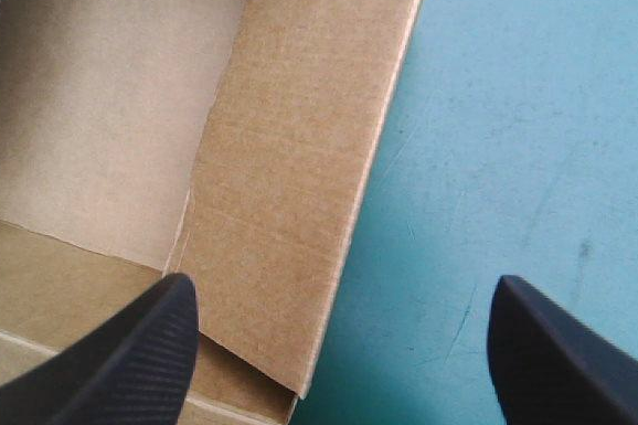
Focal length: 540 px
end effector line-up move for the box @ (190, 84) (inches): left by 3.4, then up by 0.3
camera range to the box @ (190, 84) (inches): 12.6
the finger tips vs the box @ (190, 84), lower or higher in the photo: lower
